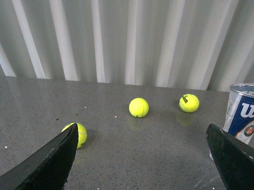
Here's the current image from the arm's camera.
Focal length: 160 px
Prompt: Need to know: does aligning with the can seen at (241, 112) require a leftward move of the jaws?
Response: No

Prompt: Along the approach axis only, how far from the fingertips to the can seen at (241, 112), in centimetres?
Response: The can seen at (241, 112) is 18.3 centimeters ahead.

